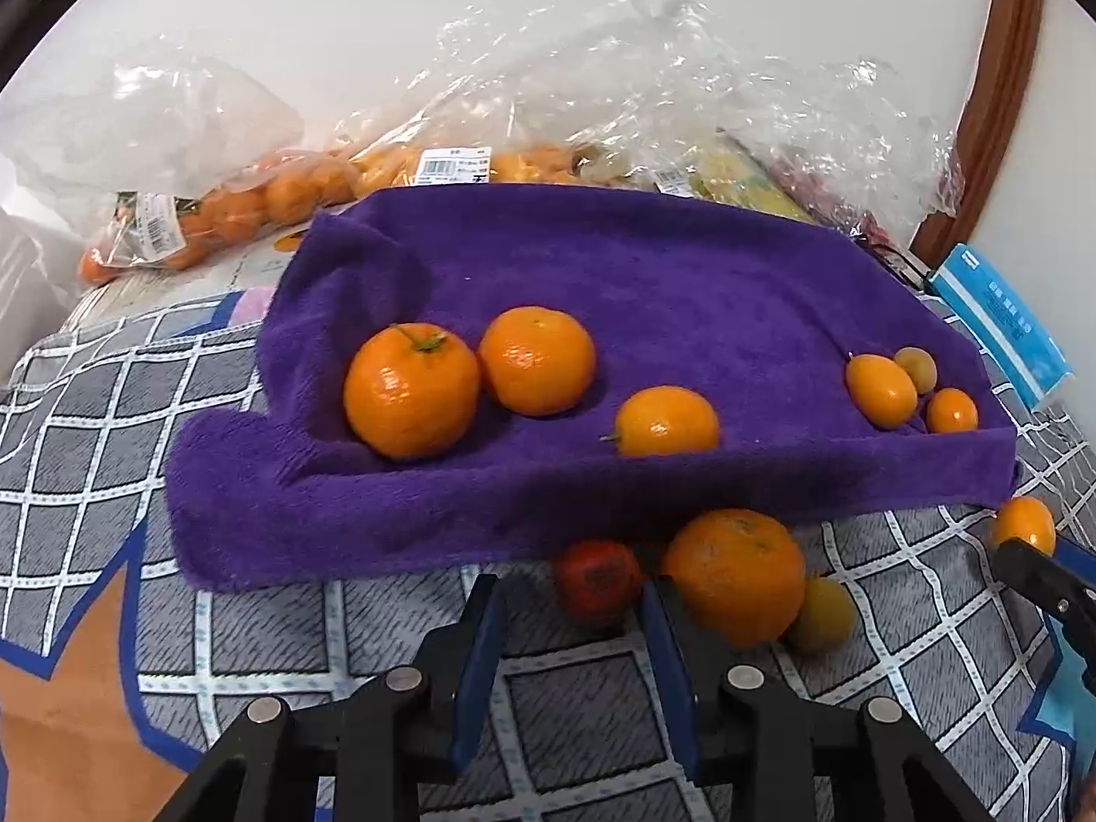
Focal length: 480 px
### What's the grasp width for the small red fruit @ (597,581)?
~22 mm

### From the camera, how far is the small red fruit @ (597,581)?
~114 mm

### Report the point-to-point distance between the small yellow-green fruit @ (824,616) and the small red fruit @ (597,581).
~69 mm

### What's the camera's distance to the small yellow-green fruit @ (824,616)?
~120 mm

